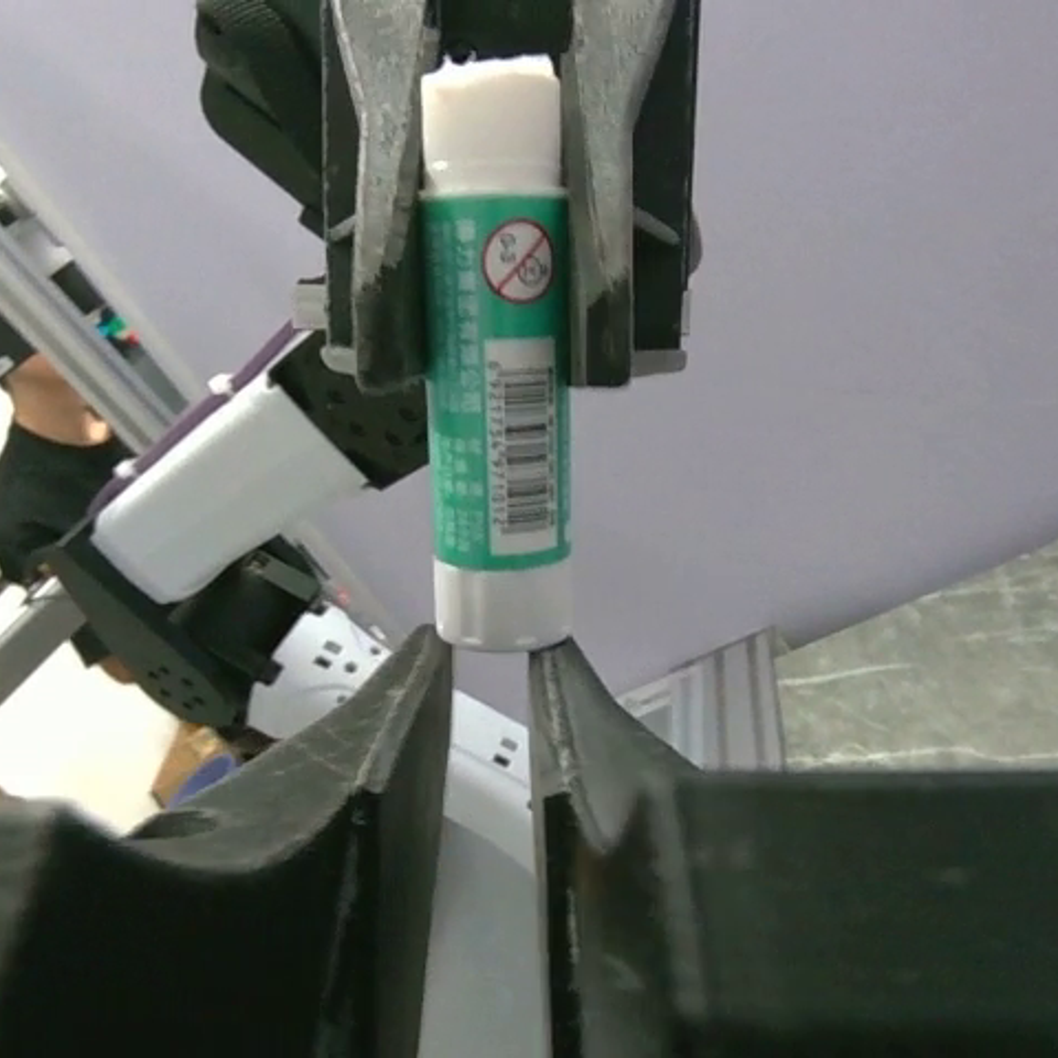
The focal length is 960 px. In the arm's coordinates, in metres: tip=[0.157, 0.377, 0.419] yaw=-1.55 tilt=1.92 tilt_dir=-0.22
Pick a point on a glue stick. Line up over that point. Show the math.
Glue stick: at (490, 100)
Where the gripper would land: below the picture
Offset right in the picture ≈ 0.044 m
Offset up in the picture ≈ -0.003 m
Picture right, in the arm's axes = (cos(yaw), sin(yaw)) = (cos(-1.55), sin(-1.55)) = (0.021, -1.000)
Picture up, in the arm's axes = (-sin(yaw), cos(yaw)) = (1.000, 0.021)
Move = offset right * picture right + offset up * picture up = 0.044 * (0.021, -1.000) + (-0.003) * (1.000, 0.021) = (-0.002, -0.044) m
New position = tip + move = (0.157, 0.377) + (-0.002, -0.044) = (0.155, 0.333) m
Length of the move = sqrt((-0.002)^2 + (-0.044)^2) = 0.044 m
Already lined up (within 0.02 m)? 0.044 >= 0.02, so no
